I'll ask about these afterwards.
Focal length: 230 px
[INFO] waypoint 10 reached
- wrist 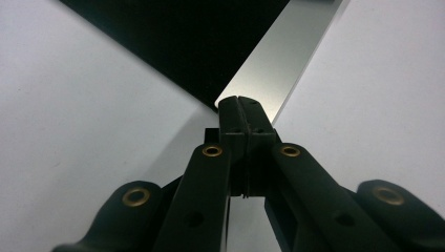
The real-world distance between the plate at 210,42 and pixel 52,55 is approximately 2.9 inches.
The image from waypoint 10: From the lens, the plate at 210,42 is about 4.8 inches away.
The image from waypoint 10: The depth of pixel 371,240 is 1.6 inches.
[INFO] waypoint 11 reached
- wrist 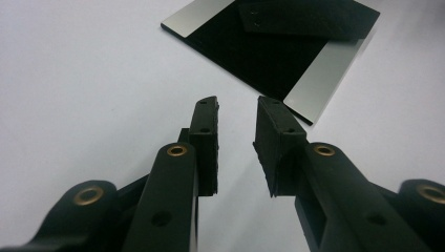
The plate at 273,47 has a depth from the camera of 8.3 inches.
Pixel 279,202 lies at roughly 5.8 inches from the camera.
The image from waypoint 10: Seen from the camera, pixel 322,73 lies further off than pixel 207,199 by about 3.5 inches.
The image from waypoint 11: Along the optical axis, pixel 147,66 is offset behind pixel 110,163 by 1.6 inches.
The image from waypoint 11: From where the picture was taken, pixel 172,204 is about 2.2 inches away.
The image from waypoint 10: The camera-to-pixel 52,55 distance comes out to 4.0 inches.
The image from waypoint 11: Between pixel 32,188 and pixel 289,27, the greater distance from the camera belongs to pixel 289,27.
